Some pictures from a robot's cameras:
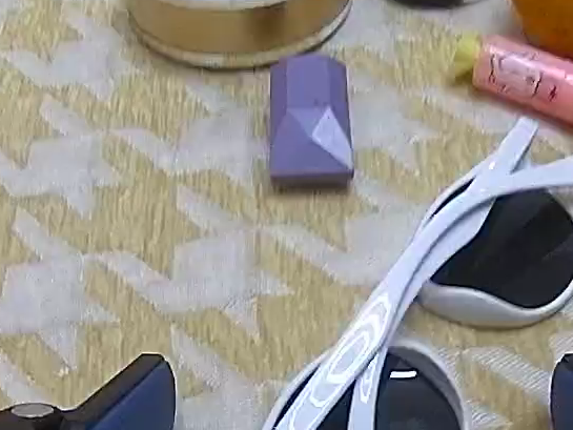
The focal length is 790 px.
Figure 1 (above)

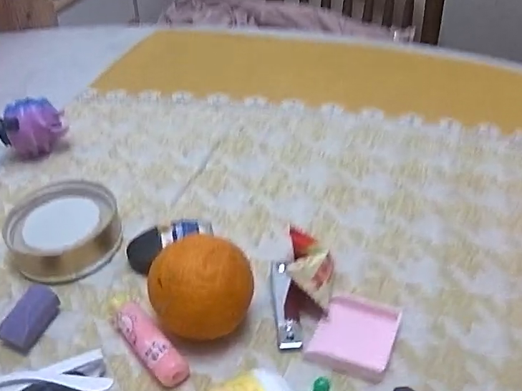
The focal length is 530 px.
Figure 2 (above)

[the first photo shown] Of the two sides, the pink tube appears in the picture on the right.
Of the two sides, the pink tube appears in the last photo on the left.
